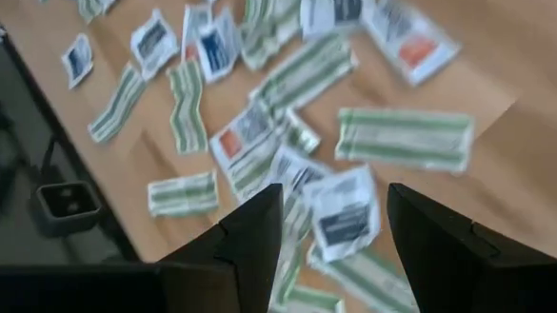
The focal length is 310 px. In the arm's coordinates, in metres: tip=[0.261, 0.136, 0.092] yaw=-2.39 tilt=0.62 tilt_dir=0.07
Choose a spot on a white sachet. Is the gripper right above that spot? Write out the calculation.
White sachet: pixel (340, 211)
Spot straight below the gripper: (403, 172)
Error right in the image ≈ -0.042 m
Error up in the image ≈ -0.029 m
Image right, in the arm's axes = (cos(yaw), sin(yaw)) = (cos(-2.39), sin(-2.39)) = (-0.731, -0.683)
Image up, in the arm's axes = (-sin(yaw), cos(yaw)) = (0.683, -0.731)
Move = error right × image right + error up × image up = -0.042 × (-0.731, -0.683) + (-0.029) × (0.683, -0.731) = (0.011, 0.050) m
Target = tip + move = (0.261, 0.136) + (0.011, 0.050) = (0.272, 0.186) m
Length of the move = √(0.011² + 0.050²) = 0.051 m
Lined up (within 0.02 m)? 0.051 ≥ 0.02, so no
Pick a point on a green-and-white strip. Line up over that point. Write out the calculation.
Green-and-white strip: pixel (403, 139)
Spot straight below the gripper: (403, 172)
Error right in the image ≈ -0.001 m
Error up in the image ≈ 0.021 m
Image right, in the arm's axes = (cos(yaw), sin(yaw)) = (cos(-2.39), sin(-2.39)) = (-0.731, -0.683)
Image up, in the arm's axes = (-sin(yaw), cos(yaw)) = (0.683, -0.731)
Move = error right × image right + error up × image up = -0.001 × (-0.731, -0.683) + 0.021 × (0.683, -0.731) = (0.015, -0.015) m
Target = tip + move = (0.261, 0.136) + (0.015, -0.015) = (0.276, 0.121) m
Length of the move = √(0.015² + (-0.015)²) = 0.021 m
Lined up before the move (within 0.02 m)? 0.021 ≥ 0.02, so no
